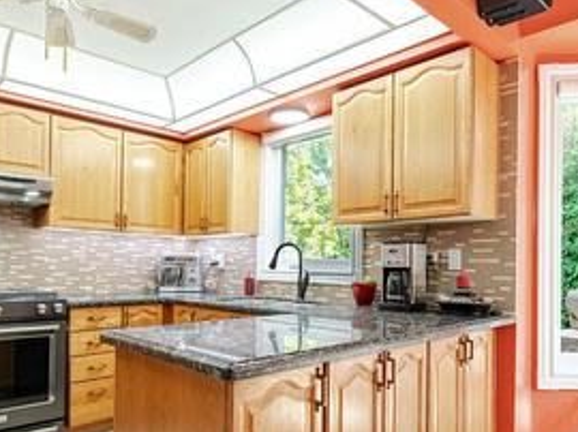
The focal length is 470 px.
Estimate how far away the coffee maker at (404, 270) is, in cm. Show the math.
Edges: (403, 242), (403, 306)
Physical span: about 36.2 cm
Span in the image = 306 - 242 = 64 px
Depth = focal length * physical span / span in the image = 470 * 36.2 / 64 = 265.8 cm
